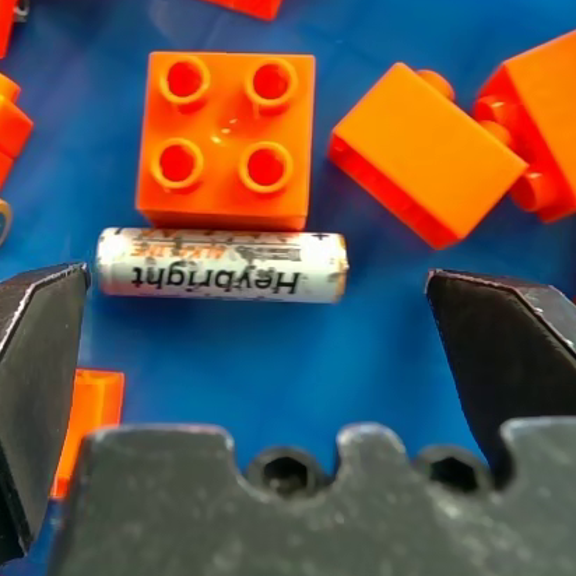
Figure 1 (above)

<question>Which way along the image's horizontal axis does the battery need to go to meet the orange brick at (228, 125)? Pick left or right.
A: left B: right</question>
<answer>B</answer>
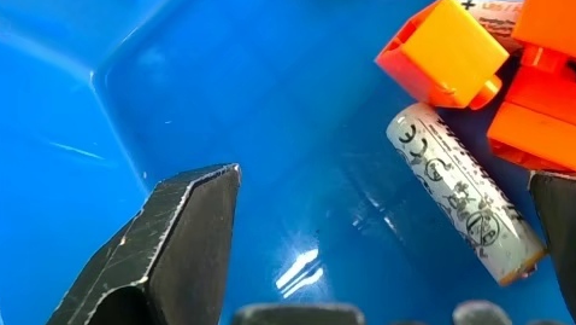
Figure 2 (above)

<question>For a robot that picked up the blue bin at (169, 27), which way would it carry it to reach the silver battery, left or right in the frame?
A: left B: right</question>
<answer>B</answer>
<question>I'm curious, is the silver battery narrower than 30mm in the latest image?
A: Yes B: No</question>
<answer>A</answer>
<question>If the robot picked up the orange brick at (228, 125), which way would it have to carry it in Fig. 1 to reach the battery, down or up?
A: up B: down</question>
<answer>B</answer>
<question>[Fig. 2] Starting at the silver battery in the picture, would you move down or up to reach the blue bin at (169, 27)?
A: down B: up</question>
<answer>B</answer>
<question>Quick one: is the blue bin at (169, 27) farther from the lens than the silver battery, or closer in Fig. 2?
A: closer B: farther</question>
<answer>B</answer>
